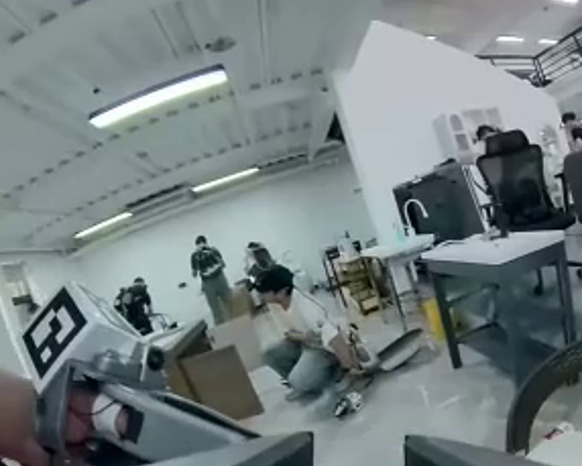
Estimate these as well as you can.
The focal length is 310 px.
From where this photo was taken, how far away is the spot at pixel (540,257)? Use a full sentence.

The spot at pixel (540,257) is at a depth of 99 centimeters.

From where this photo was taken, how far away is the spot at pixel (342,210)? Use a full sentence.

The spot at pixel (342,210) is at a depth of 554 centimeters.

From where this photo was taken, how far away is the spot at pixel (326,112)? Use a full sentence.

The spot at pixel (326,112) is at a depth of 444 centimeters.

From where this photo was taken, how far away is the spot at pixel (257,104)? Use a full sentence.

The spot at pixel (257,104) is at a depth of 370 centimeters.

